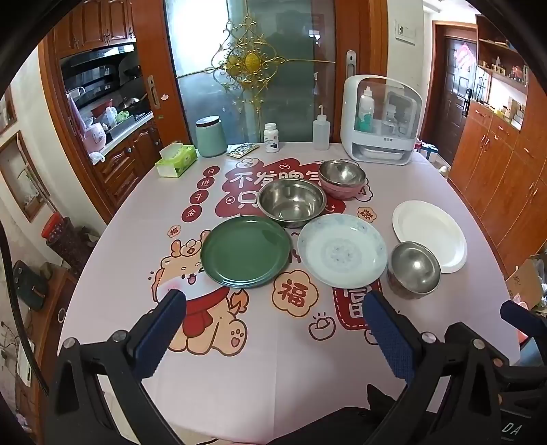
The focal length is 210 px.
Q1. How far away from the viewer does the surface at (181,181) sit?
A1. 632 mm, roughly.

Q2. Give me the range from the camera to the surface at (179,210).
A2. Roughly 534 mm from the viewpoint.

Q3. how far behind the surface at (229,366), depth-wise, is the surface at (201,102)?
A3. 413 mm more distance.

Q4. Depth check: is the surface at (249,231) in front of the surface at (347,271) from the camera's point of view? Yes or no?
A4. no

